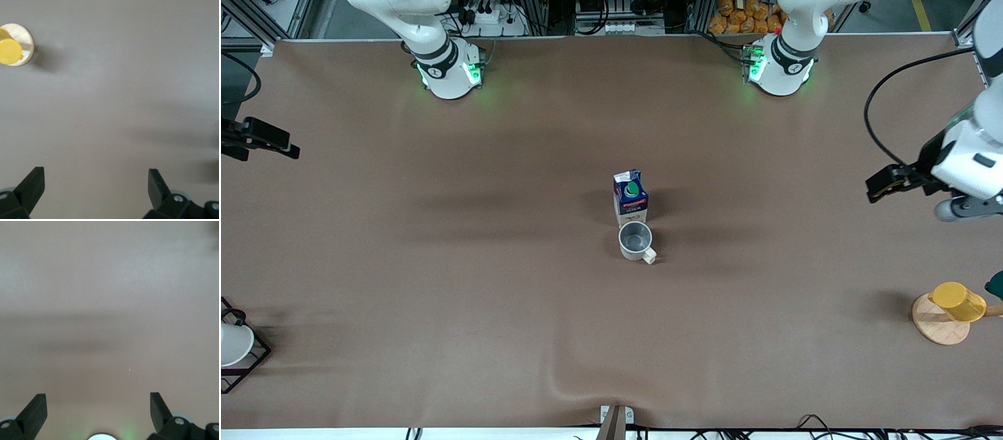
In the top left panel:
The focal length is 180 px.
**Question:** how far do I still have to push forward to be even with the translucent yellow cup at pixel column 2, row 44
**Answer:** 26.3 cm.

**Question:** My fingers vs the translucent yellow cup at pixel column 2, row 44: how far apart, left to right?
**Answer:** Left: 23.6 cm.

